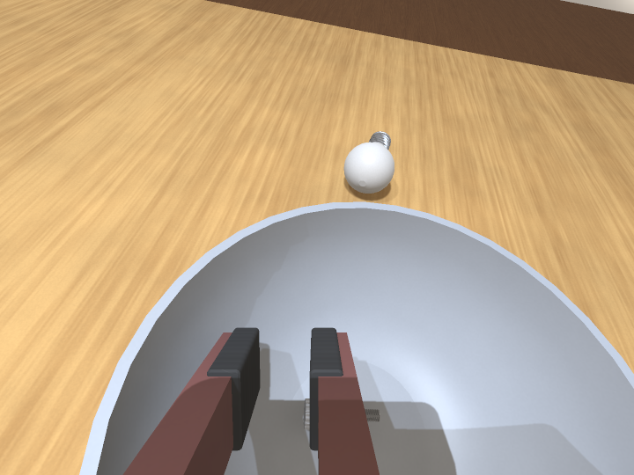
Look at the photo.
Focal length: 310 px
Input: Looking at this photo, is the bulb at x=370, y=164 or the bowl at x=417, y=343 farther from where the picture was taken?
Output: bulb
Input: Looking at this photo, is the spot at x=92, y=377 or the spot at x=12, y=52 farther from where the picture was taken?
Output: spot at x=12, y=52
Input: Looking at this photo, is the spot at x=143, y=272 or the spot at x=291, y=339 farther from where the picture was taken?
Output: spot at x=143, y=272
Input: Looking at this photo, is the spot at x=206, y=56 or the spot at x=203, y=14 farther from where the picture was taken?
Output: spot at x=203, y=14
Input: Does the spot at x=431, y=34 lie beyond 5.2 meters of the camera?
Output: Nope.
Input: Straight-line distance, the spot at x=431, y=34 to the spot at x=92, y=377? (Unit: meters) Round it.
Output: 2.82
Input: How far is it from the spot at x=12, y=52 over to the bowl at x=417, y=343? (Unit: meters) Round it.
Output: 0.36
